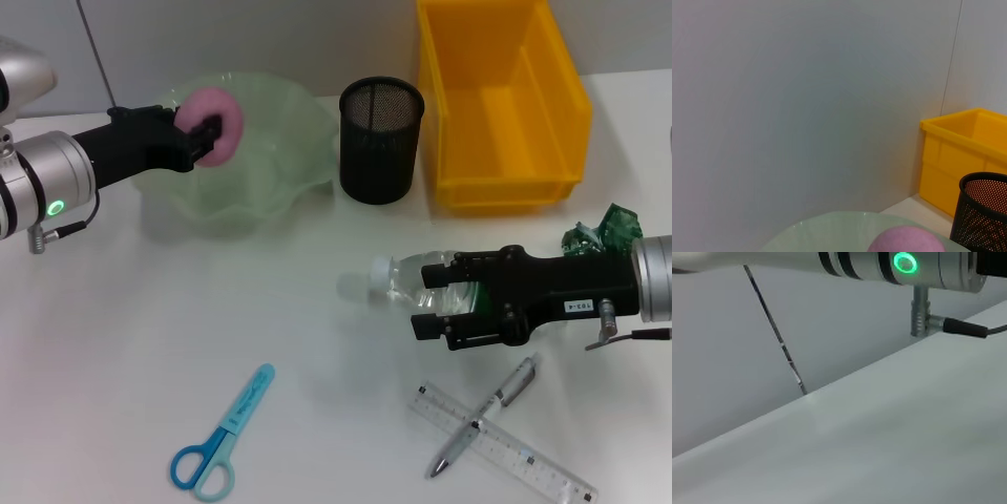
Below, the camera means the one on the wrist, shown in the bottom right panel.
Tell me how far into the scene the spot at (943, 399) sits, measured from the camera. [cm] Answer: Close to 67.5 cm.
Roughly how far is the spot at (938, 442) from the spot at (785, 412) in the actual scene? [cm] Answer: About 24.0 cm, straight-line.
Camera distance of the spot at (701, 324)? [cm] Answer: Approximately 82.1 cm.
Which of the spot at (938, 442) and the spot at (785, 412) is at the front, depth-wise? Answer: The spot at (938, 442) is in front.
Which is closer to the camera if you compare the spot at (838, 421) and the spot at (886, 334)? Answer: That would be the spot at (838, 421).
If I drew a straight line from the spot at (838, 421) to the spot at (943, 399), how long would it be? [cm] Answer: Estimated: 10.3 cm.
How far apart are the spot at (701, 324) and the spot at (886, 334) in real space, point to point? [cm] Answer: Approximately 19.6 cm.
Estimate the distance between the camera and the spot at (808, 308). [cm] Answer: Roughly 84.4 cm from the viewpoint.
